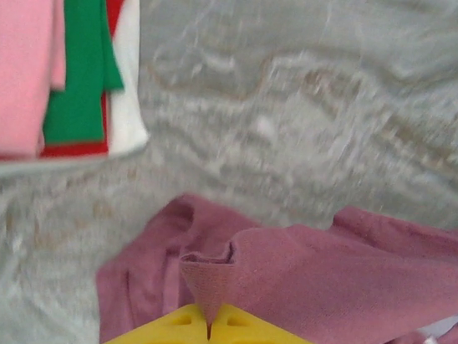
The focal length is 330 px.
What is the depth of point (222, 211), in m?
0.231
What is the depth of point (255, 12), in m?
0.293
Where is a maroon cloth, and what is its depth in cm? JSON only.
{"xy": [353, 286], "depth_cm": 16.8}
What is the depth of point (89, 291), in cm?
21.8
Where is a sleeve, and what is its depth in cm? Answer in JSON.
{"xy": [113, 83], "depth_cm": 23.3}
